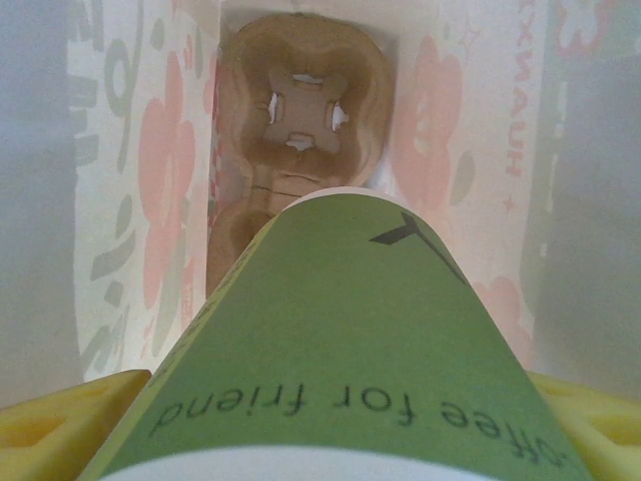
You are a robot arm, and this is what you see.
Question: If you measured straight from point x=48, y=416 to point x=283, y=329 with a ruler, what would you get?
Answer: About 4.7 cm apart.

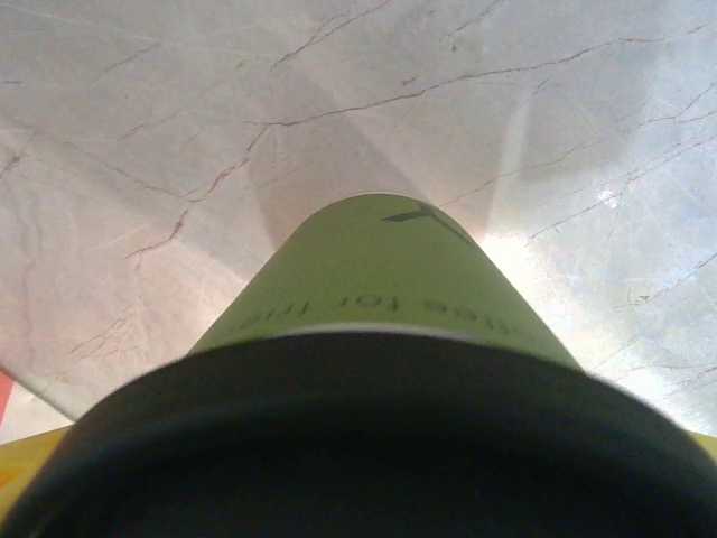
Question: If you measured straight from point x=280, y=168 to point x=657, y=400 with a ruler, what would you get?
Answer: About 16.1 cm apart.

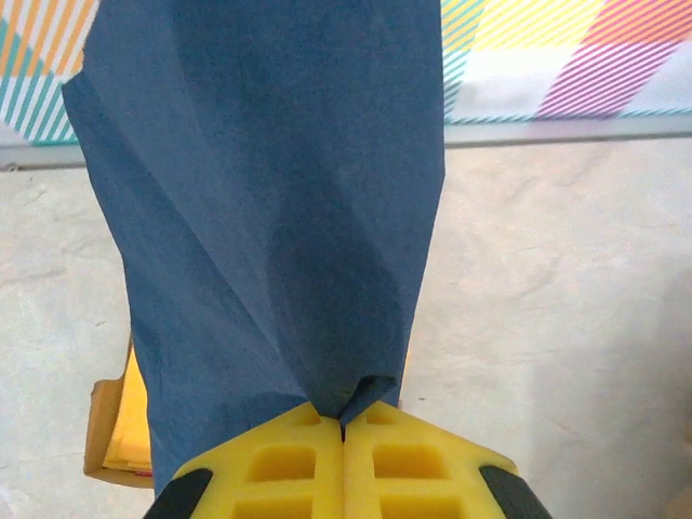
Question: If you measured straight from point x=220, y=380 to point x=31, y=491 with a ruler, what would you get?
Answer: About 32.5 cm apart.

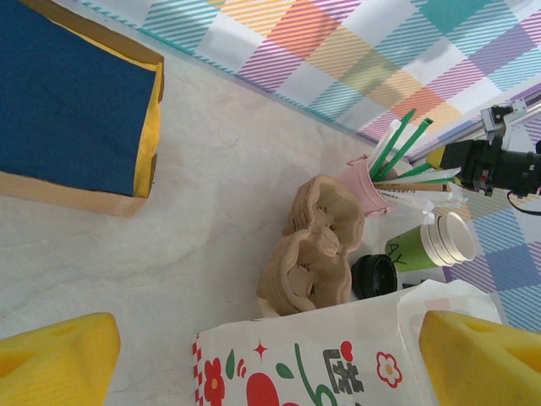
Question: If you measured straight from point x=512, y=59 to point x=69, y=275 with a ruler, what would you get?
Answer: About 82.6 cm apart.

